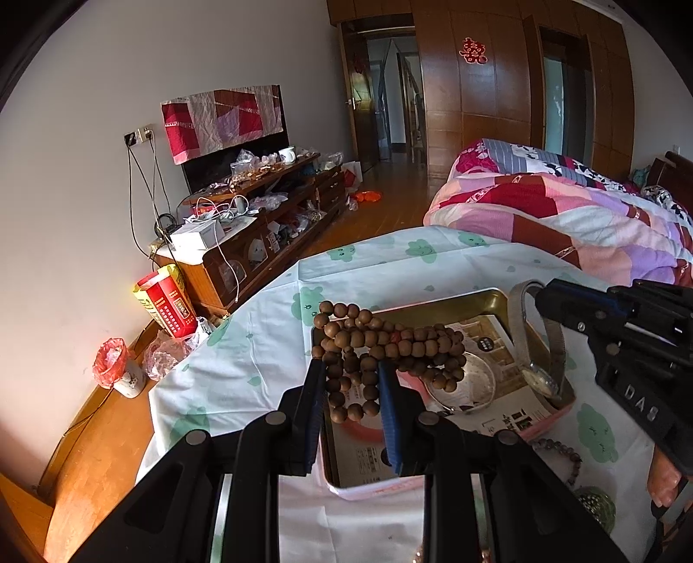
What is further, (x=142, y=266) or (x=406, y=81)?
(x=406, y=81)

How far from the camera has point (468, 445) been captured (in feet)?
0.214

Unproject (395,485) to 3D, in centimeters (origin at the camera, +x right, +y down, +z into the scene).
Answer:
(2.9, 11.8, 13.6)

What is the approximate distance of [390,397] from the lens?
8.7 cm

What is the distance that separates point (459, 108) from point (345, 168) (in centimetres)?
143.7

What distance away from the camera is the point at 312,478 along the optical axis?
0.170 meters

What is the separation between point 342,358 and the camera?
0.123 m

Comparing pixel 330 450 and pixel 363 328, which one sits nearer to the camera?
pixel 363 328

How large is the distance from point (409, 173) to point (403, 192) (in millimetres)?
884

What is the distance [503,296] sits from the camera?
240 millimetres

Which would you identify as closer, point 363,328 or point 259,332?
point 363,328

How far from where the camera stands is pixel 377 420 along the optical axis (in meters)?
0.204

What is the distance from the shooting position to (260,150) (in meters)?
1.463

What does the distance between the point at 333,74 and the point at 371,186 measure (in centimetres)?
138.4

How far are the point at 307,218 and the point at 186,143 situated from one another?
0.925 metres

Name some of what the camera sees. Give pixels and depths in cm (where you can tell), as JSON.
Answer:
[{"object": "watch", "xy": [539, 379], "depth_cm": 11.5}, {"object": "shallow metal tin", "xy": [455, 299], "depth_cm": 24.8}, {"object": "silver bangle", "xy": [472, 386]}]

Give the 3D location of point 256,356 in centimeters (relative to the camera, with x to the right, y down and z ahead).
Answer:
(-9.8, 6.1, 26.4)

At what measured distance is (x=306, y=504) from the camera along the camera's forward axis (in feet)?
0.496
